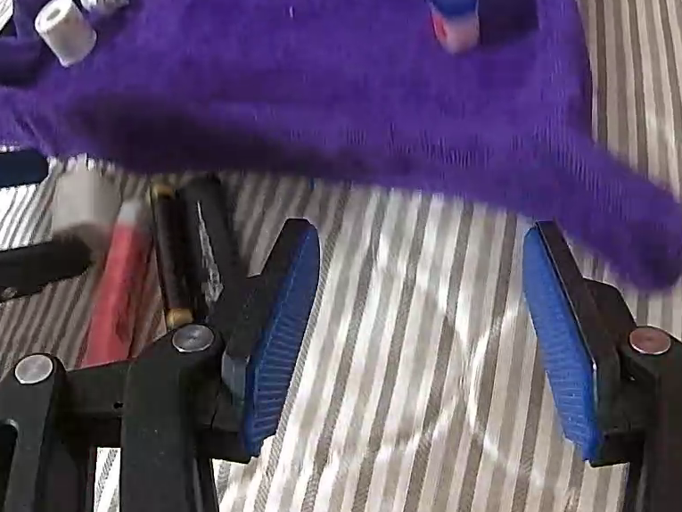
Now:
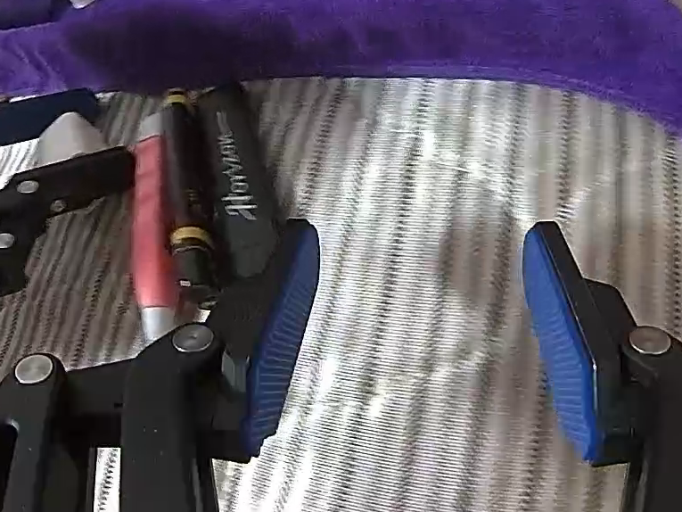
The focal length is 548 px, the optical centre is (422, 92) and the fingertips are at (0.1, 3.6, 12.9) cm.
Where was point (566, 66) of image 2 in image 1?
[510, 196]
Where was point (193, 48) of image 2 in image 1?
[174, 136]
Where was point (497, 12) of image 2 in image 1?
[452, 146]
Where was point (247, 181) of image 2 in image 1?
[220, 270]
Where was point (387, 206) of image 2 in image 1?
[346, 306]
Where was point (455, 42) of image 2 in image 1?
[413, 164]
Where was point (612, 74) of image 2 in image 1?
[550, 207]
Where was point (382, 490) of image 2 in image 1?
out of view
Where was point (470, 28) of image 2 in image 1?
[427, 156]
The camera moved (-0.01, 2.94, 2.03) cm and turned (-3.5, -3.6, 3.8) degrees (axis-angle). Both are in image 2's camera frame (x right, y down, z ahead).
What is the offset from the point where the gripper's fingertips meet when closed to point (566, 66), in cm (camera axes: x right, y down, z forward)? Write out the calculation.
In image 1: (510, 196)
Lens distortion: small
With the camera's turn undone = (510, 196) rotated by (3.5, 3.6, -3.8) degrees = (550, 156)
Disparity in y = 156 − 66 = 90 px
Pixels from centre = 156 − 92 = 64 px
Depth = (focal length × move down − pixels from centre × move ahead) / disparity = (548 × 2.94 − 64 × 2.03) / 90 = (1611.12 − 129.92) / 90 = 1481.2 / 90 = 16.5 cm
Right of the camera = (x − centre x) × depth / focal length = (566 − 422) × 16.5 / 548 = 4.3 cm
Down from the camera = (y − centre y) × depth / focal length = (66 − 92) × 16.5 / 548 = -0.8 cm
From the fingertips = (right, down, depth) − fingertips = (4.3, -0.8, 16.5) − (0.1, 3.6, 12.9) = (4.2, -4.4, 3.6) cm
If I closed now, would that point be between the fingertips? no
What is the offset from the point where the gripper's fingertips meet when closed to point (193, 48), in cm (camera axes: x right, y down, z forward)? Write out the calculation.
In image 1: (174, 136)
Lens distortion: too large to triangulate
Depth ≈ 19.4 cm
Right of the camera ≈ -8.7 cm
Down from the camera ≈ -1.7 cm
From the fingertips = (right, down, depth) − fingertips = (-8.7, -1.7, 19.4) − (0.1, 3.6, 12.9) = (-8.8, -5.3, 6.5) cm
If I closed now, would that point be between the fingertips? no
